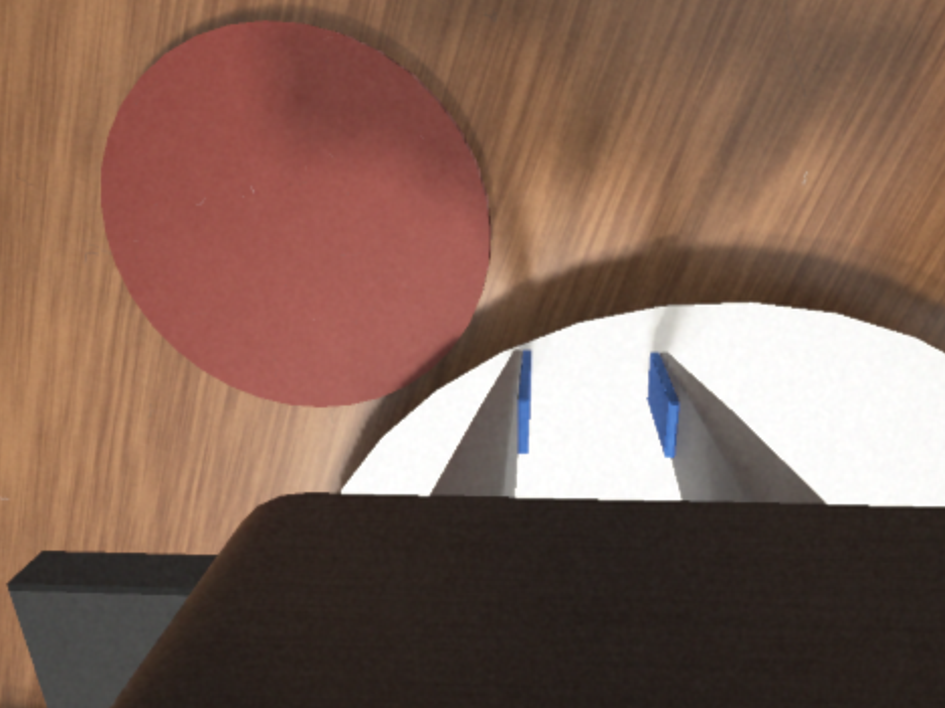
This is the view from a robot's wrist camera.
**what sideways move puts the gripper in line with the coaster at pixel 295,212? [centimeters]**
Left 6.8 cm.

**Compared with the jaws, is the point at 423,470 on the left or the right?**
Left.

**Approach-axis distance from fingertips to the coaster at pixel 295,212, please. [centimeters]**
1.4 cm.

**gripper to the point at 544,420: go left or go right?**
Left.

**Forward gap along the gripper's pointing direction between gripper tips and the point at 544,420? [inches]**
0.3 in.

